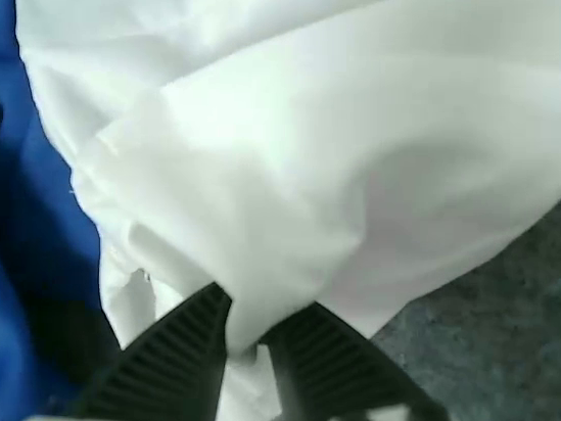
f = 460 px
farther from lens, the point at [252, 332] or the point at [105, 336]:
point at [105, 336]
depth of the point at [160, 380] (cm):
9
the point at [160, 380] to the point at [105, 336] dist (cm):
7
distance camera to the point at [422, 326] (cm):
14
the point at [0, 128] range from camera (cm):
13
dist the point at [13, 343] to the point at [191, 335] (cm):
5
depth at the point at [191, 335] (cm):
10
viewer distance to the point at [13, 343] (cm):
12
